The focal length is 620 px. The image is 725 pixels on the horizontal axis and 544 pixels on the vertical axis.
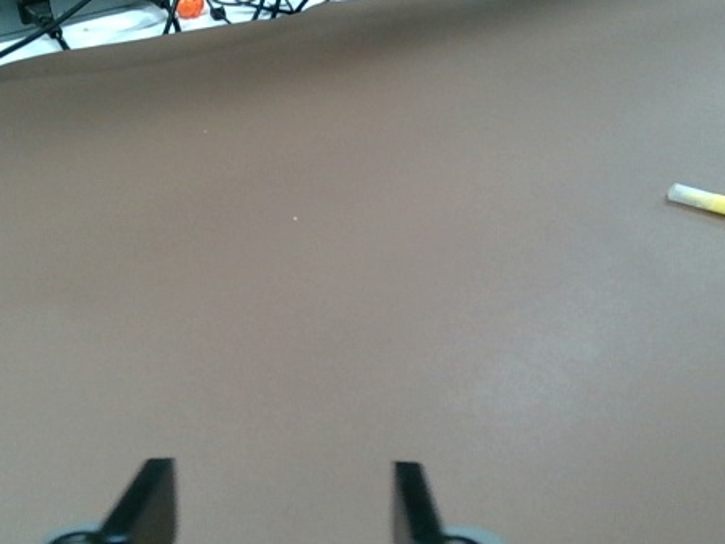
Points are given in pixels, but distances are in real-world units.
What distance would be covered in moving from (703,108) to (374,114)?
0.372m

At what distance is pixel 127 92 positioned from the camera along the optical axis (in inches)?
22.81

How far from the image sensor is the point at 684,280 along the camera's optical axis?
50.7cm

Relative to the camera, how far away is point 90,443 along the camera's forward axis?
13.71 inches

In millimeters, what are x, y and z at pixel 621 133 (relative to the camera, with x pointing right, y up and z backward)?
(260, 139, -636)

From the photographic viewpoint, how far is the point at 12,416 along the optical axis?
35.2 cm

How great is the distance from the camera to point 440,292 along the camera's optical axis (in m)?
0.463

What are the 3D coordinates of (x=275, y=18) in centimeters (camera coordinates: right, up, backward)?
(-10.1, 29.3, -70.8)

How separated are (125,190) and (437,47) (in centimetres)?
40.0

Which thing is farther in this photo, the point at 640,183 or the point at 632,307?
the point at 640,183

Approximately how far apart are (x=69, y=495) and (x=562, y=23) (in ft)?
2.474

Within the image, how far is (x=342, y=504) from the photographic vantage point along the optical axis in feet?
1.137

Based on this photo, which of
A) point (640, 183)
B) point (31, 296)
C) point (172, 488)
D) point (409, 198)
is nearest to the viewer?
point (172, 488)

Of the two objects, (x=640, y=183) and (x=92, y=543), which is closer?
(x=92, y=543)

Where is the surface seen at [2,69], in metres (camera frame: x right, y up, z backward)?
(-0.349, 0.196, -0.577)

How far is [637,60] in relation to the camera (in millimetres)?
749

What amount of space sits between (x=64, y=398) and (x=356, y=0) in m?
0.599

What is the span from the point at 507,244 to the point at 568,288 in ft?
0.191

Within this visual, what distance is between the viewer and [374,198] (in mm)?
524

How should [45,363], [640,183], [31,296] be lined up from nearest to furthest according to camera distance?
[45,363]
[31,296]
[640,183]

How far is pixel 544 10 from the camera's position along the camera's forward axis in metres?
0.808

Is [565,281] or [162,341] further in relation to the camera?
[565,281]

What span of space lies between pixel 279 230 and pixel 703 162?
42.7 cm
